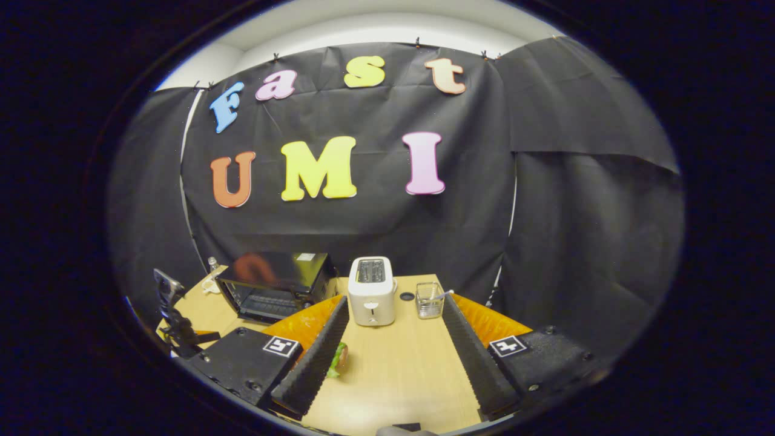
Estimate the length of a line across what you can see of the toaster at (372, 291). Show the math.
Real size ≈ 12.2 cm
Edges: (347, 291), (395, 291)
Size in the image = 395 - 347 = 48 px
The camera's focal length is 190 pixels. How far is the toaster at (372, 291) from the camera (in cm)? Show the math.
Depth = focal length * real size / size in the image = 190 * 12.2 / 48 = 48.3 cm
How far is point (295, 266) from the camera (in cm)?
54.7
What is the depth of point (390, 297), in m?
0.482
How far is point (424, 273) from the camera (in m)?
0.903
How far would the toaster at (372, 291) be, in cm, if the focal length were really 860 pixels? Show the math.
Depth = focal length * real size / size in the image = 860 * 12.2 / 48 = 218.6 cm
